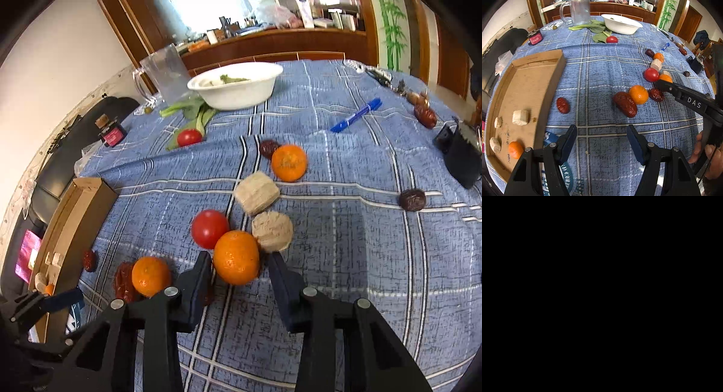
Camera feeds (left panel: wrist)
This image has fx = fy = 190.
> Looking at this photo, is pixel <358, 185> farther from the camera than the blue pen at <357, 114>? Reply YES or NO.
NO
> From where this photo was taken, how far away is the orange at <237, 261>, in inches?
About 4.1 in
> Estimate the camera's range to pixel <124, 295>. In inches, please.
About 4.8 in
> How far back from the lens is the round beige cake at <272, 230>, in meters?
About 0.118 m
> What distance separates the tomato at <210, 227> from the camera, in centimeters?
About 12.8 cm
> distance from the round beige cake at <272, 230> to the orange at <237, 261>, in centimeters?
About 3.2 cm
